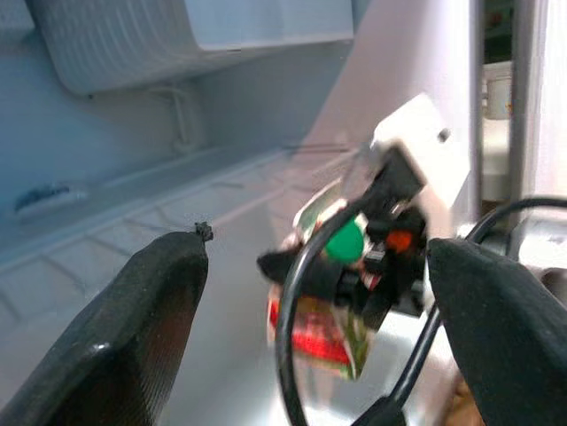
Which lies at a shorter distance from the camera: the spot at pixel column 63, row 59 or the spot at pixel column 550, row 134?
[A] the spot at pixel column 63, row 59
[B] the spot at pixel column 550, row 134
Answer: [B] the spot at pixel column 550, row 134
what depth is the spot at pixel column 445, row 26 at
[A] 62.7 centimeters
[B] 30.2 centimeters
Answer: [B] 30.2 centimeters
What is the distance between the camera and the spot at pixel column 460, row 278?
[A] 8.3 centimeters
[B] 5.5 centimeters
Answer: [A] 8.3 centimeters
